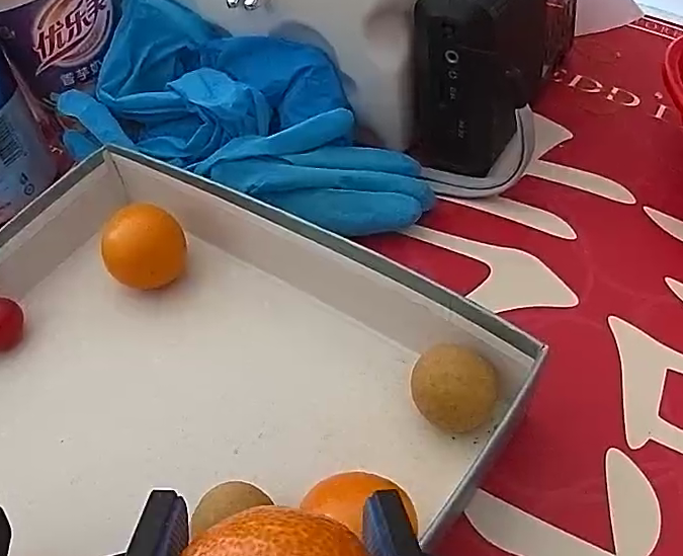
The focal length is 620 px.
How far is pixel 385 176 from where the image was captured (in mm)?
251

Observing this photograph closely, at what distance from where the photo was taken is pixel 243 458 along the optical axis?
0.633 feet

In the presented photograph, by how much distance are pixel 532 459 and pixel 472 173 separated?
13.4cm

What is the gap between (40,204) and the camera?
24.5cm

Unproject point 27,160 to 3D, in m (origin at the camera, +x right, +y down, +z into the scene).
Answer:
(-0.158, -0.064, 0.287)

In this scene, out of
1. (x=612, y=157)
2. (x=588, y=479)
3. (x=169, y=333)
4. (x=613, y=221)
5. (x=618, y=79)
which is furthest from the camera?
(x=618, y=79)

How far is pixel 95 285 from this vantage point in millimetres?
252

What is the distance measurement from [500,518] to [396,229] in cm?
12.4

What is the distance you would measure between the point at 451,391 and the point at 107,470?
11.7 cm

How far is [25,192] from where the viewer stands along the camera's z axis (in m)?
0.292

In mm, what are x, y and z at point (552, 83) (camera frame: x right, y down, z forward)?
(122, -113, 332)

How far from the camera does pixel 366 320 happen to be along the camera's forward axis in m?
0.222

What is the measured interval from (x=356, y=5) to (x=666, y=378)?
184mm

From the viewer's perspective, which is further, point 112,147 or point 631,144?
point 631,144

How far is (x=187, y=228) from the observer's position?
26.5 centimetres

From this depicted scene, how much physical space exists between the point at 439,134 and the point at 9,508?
8.94 inches

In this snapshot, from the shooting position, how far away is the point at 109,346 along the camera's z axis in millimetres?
229

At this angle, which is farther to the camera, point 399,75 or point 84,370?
point 399,75

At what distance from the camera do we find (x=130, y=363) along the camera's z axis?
0.732 feet

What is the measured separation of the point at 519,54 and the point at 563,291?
10.5 centimetres

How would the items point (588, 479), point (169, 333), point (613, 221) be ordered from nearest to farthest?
point (588, 479), point (169, 333), point (613, 221)

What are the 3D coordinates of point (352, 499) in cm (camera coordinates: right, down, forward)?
(0.3, 5.5, 15.0)

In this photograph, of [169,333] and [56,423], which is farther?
[169,333]
